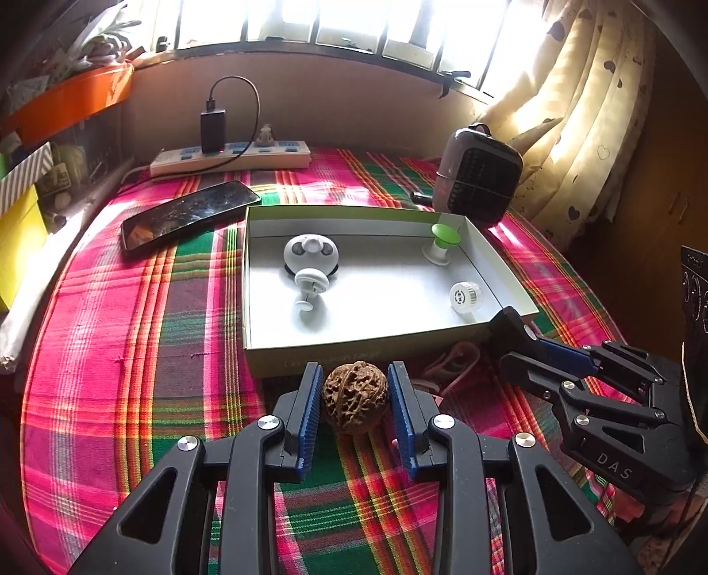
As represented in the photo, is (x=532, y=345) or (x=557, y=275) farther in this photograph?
(x=557, y=275)

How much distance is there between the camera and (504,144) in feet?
0.901

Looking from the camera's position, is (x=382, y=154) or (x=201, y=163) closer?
(x=201, y=163)

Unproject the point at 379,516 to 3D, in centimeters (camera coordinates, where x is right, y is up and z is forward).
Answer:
(1.4, -11.9, 11.6)

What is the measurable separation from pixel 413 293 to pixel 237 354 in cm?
15.3

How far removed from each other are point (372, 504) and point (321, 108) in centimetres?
59.7

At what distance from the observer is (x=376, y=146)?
0.532m

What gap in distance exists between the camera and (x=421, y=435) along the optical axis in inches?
2.85

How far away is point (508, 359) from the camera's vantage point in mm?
139

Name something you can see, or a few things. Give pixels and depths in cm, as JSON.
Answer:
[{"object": "box", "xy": [257, 283], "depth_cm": 20.5}, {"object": "walnut", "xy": [355, 397], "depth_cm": 10.1}]

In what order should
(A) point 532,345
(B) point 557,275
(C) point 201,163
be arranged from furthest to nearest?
(B) point 557,275 > (C) point 201,163 > (A) point 532,345

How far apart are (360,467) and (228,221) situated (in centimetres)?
25.4

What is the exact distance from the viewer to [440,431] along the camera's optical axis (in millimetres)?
72

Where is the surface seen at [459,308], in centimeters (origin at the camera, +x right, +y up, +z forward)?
(9.1, -0.6, 22.5)

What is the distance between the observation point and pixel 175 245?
0.713 feet

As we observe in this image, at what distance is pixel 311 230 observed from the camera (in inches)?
10.01

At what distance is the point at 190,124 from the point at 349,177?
35.1cm

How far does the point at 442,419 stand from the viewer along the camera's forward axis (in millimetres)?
77
